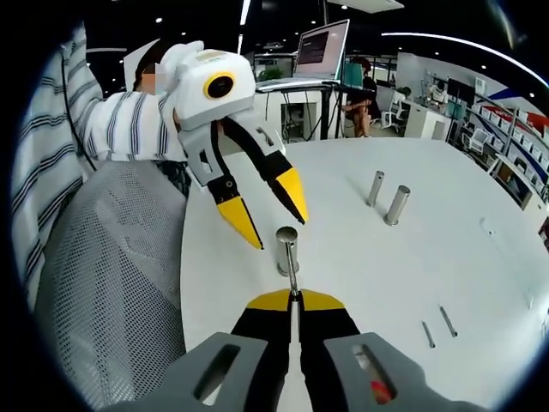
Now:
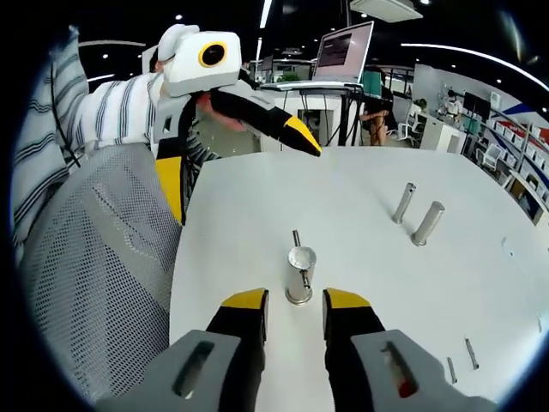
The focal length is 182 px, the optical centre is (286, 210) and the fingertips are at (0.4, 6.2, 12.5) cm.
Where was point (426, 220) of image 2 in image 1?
[395, 202]
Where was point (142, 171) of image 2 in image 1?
[150, 182]
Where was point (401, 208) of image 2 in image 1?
[372, 193]
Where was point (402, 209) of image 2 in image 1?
[374, 194]
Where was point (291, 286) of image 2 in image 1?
[280, 261]
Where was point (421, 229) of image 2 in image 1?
[392, 211]
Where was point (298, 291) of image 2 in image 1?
[286, 264]
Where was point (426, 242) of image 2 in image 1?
[398, 222]
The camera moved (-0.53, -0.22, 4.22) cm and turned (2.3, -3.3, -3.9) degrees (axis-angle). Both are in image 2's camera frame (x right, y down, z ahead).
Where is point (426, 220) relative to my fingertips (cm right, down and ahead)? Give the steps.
In image 1: (395, 202)
Lens distortion: too large to triangulate
Depth ≈ 17.8 cm
Right of the camera ≈ 17.6 cm
Down from the camera ≈ 1.2 cm
From the fingertips = (right, down, depth) - fingertips = (17.6, 1.2, 17.8) - (0.4, 6.2, 12.5) = (17.2, -5.0, 5.3) cm
Between the fingers? no
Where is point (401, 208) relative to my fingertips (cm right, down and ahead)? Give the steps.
In image 1: (372, 193)
Lens distortion: too large to triangulate
Depth ≈ 21.9 cm
Right of the camera ≈ 16.1 cm
Down from the camera ≈ -0.3 cm
From the fingertips = (right, down, depth) - fingertips = (16.1, -0.3, 21.9) - (0.4, 6.2, 12.5) = (15.7, -6.5, 9.4) cm
Between the fingers? no
